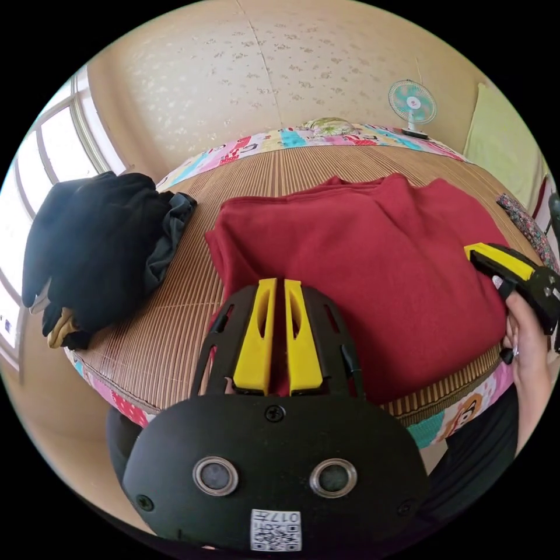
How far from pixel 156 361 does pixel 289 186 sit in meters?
0.429

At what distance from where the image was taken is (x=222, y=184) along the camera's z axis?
46.5cm

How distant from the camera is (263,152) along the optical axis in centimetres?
60.8

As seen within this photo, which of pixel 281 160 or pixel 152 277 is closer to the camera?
pixel 152 277

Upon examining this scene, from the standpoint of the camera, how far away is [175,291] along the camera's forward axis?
23.4 centimetres

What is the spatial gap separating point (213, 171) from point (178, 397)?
0.815m

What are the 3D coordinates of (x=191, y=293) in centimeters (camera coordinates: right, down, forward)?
(-13.5, 1.1, 22.4)

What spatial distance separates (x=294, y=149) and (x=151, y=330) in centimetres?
79.4

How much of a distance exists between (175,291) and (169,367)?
0.400 feet

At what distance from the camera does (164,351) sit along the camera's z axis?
0.177m

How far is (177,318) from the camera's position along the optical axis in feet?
0.665

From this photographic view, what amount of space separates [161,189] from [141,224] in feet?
2.774

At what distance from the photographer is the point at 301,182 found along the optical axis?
1.156 feet

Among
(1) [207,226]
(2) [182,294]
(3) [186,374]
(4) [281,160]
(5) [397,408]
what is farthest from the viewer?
(4) [281,160]

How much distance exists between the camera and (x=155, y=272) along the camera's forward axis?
0.805ft

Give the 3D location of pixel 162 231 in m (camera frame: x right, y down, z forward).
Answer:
(-0.258, -0.117, 0.291)

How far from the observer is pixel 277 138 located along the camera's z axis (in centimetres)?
78.2

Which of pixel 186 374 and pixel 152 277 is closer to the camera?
pixel 186 374

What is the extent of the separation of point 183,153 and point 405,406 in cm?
208.8

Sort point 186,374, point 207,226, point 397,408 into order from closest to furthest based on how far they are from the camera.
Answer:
point 397,408, point 186,374, point 207,226

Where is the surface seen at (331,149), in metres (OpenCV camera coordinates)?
(0.201, -0.547, 0.506)

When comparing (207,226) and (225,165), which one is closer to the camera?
(207,226)

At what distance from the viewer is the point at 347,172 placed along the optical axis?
1.182ft
